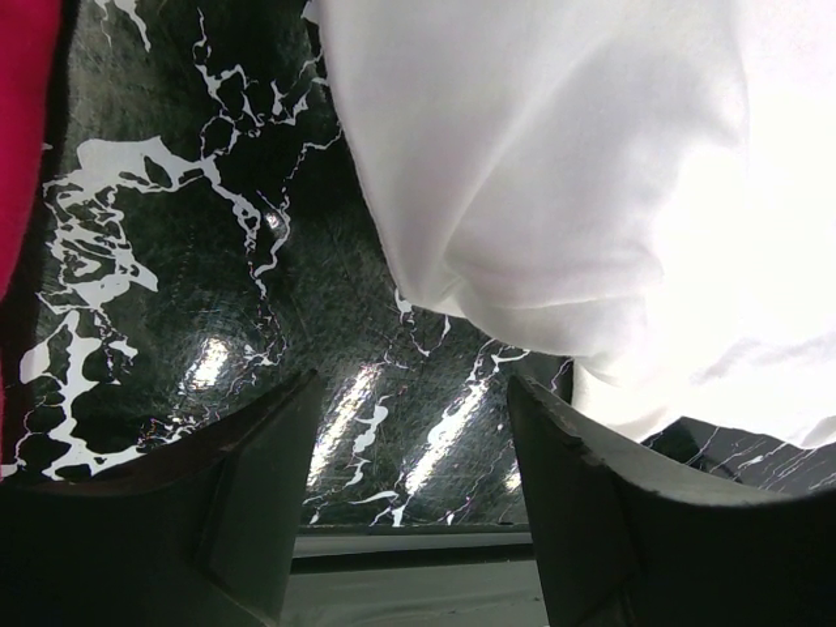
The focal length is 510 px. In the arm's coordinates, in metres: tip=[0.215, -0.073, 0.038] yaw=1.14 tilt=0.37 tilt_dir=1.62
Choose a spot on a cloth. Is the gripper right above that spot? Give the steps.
Cloth: pixel (21, 163)
Going straight down, the gripper lands at: (384, 318)
Offset right in the image ≈ -0.075 m
Offset up in the image ≈ 0.069 m
Image right, in the arm's axes = (cos(yaw), sin(yaw)) = (cos(1.14), sin(1.14)) = (0.418, 0.909)
Image up, in the arm's axes = (-sin(yaw), cos(yaw)) = (-0.909, 0.418)
Move = offset right × image right + offset up × image up = -0.075 × (0.418, 0.909) + 0.069 × (-0.909, 0.418) = (-0.094, -0.039) m
New position = tip + move = (0.215, -0.073) + (-0.094, -0.039) = (0.121, -0.112) m
Length of the move = √((-0.094)² + (-0.039)²) = 0.102 m
Lined up (within 0.02 m)? 0.102 ≥ 0.02, so no
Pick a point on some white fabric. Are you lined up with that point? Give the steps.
White fabric: pixel (598, 176)
Going straight down, the gripper lands at: (384, 318)
Offset right in the image ≈ 0.053 m
Offset up in the image ≈ 0.054 m
Image right, in the arm's axes = (cos(yaw), sin(yaw)) = (cos(1.14), sin(1.14)) = (0.418, 0.909)
Image up, in the arm's axes = (-sin(yaw), cos(yaw)) = (-0.909, 0.418)
Move = offset right × image right + offset up × image up = 0.053 × (0.418, 0.909) + 0.054 × (-0.909, 0.418) = (-0.027, 0.071) m
New position = tip + move = (0.215, -0.073) + (-0.027, 0.071) = (0.188, -0.002) m
Length of the move = √((-0.027)² + 0.071²) = 0.076 m
Lined up (within 0.02 m)? 0.076 ≥ 0.02, so no
